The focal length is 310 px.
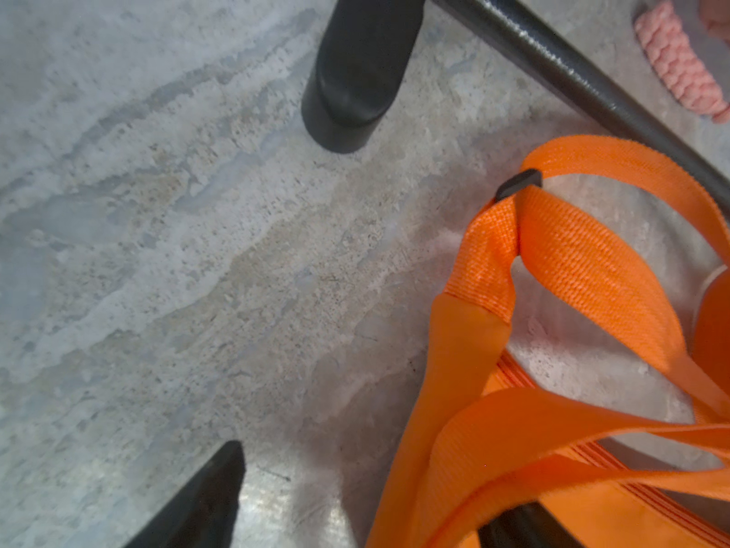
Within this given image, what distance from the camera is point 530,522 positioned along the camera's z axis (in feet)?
0.207

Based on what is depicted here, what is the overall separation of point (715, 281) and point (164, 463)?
28.5cm

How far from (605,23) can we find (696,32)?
3.9cm

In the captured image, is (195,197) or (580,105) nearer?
(195,197)

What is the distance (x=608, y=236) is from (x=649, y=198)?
10.6cm

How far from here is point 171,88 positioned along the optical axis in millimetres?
98

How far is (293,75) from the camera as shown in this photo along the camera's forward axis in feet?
0.362

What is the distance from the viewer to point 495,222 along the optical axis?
108mm

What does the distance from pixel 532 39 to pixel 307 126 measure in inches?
3.72

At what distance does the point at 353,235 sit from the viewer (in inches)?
4.65

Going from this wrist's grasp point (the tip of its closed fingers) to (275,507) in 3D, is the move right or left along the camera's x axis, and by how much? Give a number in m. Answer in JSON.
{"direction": "left", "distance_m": 0.030}

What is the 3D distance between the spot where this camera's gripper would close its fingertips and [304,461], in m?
0.029

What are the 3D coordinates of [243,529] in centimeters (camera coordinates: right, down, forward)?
(-4.3, 8.4, 10.5)

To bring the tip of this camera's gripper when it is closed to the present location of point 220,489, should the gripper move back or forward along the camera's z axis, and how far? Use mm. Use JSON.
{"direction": "back", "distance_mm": 17}

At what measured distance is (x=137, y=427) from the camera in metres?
0.095

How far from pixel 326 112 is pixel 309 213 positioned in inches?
1.28

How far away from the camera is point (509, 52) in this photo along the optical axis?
12.9cm

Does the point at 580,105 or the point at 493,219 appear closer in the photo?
the point at 493,219

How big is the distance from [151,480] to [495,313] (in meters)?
0.124

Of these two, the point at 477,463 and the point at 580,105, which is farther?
the point at 580,105

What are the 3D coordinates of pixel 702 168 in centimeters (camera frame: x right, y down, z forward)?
(16.2, -4.7, 15.3)

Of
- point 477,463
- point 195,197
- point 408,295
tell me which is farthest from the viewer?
point 408,295

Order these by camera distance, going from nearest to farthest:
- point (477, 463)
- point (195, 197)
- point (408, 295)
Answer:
1. point (477, 463)
2. point (195, 197)
3. point (408, 295)

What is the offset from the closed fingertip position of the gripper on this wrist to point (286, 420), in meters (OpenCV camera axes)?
(-0.026, -0.002, 0.016)

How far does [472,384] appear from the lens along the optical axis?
9.6 centimetres

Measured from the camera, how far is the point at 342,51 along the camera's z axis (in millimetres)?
91

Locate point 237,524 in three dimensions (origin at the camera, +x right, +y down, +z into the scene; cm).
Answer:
(-4.5, 8.2, 10.5)
